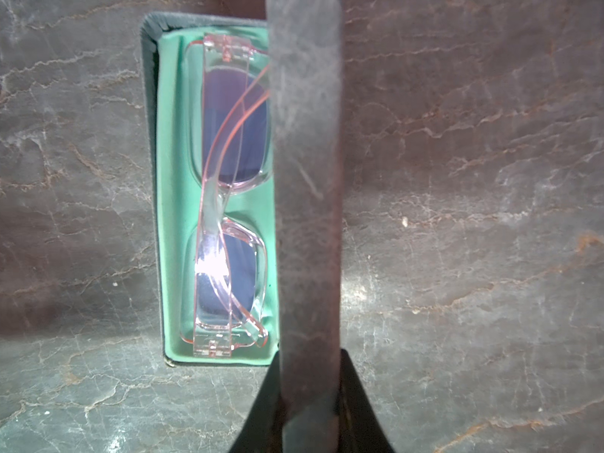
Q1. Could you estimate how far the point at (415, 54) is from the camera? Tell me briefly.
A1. Roughly 14.4 cm from the viewpoint.

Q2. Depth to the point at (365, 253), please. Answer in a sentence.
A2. That's 17.5 cm.

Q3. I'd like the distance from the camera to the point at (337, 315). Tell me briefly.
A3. Close to 6.9 cm.

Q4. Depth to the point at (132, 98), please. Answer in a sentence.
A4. The camera is 15.3 cm from the point at (132, 98).

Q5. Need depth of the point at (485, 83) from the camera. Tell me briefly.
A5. Looks like 14.7 cm.

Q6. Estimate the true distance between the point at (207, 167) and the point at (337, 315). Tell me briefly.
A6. About 9.7 cm, straight-line.

